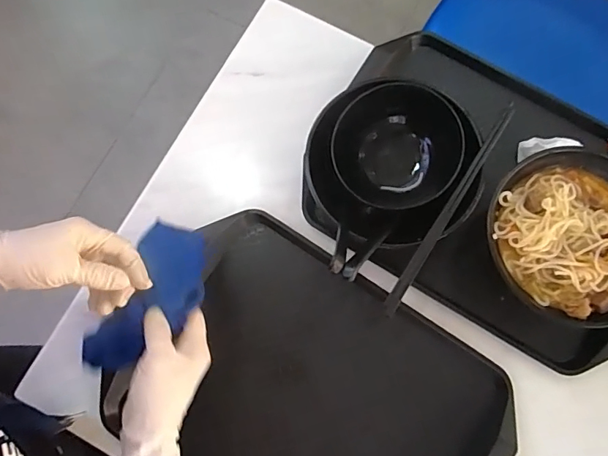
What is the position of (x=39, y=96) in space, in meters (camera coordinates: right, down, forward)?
(-0.824, -0.407, 1.476)

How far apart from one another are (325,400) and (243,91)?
39.8cm

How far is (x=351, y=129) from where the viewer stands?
0.53 meters

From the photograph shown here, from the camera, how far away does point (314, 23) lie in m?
0.62

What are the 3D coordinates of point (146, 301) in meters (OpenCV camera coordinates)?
(-0.149, 0.071, 0.433)

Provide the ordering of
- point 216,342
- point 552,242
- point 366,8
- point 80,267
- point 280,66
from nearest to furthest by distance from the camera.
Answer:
point 80,267
point 552,242
point 216,342
point 280,66
point 366,8

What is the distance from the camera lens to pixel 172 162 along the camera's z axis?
58.1 cm

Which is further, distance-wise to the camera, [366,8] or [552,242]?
[366,8]

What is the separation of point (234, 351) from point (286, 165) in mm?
234

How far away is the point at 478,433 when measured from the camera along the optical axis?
1.541ft

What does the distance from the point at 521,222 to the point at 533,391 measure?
19.6 cm

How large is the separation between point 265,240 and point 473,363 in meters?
0.28

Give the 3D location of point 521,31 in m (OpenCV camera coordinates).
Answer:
(0.447, -0.402, 0.929)

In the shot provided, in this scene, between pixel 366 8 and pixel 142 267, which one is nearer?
pixel 142 267

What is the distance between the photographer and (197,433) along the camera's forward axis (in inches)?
20.02

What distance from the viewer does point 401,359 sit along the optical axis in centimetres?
50.2

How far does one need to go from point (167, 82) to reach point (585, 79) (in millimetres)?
1137

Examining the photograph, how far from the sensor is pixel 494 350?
509mm

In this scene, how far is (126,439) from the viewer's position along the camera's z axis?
0.37 m

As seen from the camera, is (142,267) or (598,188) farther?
(598,188)

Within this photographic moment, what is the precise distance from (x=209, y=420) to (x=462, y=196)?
14.84 inches

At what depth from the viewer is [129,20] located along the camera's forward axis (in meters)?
1.55

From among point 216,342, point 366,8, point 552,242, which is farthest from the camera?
point 366,8
